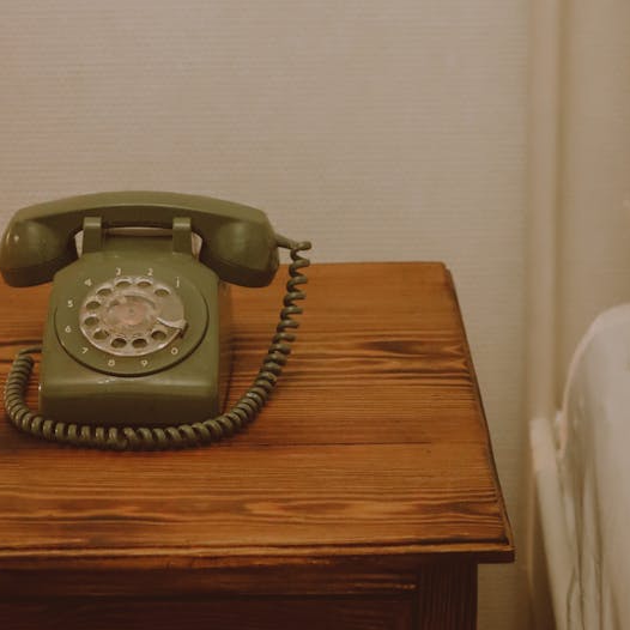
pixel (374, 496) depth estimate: 155 centimetres
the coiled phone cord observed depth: 161 centimetres
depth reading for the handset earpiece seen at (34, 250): 168 centimetres
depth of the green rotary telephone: 165 centimetres
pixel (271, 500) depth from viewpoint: 155 centimetres
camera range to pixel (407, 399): 167 centimetres
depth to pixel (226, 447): 161 centimetres
